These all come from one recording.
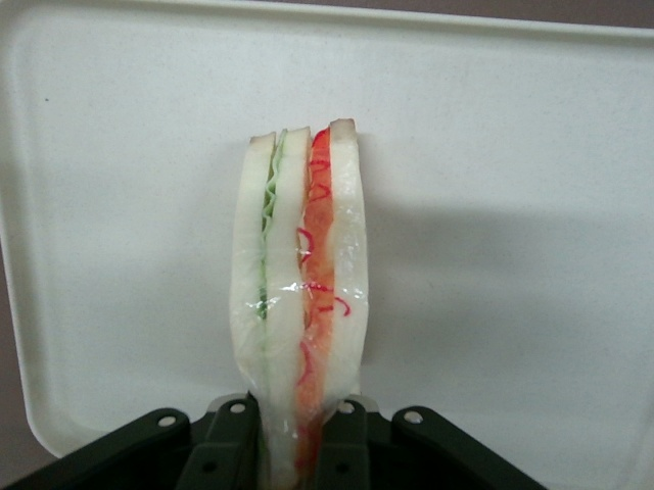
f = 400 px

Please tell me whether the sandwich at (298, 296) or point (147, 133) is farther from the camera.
point (147, 133)
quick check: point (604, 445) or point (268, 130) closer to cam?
point (268, 130)
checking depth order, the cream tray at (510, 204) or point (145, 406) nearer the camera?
cream tray at (510, 204)
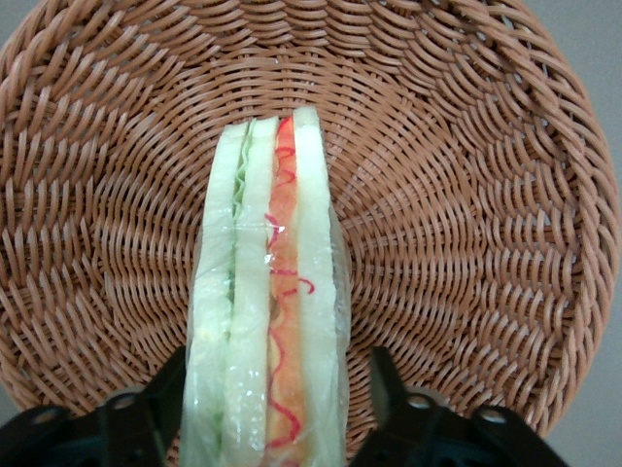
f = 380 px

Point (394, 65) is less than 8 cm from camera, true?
no
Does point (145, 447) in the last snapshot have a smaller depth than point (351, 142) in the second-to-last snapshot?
yes
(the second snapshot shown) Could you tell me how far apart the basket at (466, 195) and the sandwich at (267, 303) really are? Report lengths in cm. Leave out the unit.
12.9
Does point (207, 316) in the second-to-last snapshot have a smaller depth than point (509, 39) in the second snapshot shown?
no
